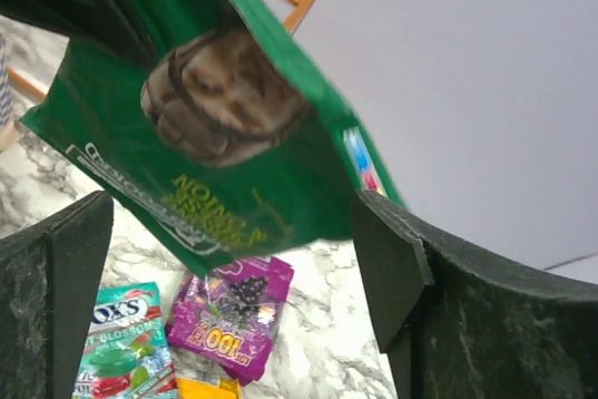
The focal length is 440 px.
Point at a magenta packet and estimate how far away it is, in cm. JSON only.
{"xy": [225, 312], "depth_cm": 54.7}
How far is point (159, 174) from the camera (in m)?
0.270
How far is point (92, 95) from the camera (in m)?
0.255
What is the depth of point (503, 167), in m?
0.623
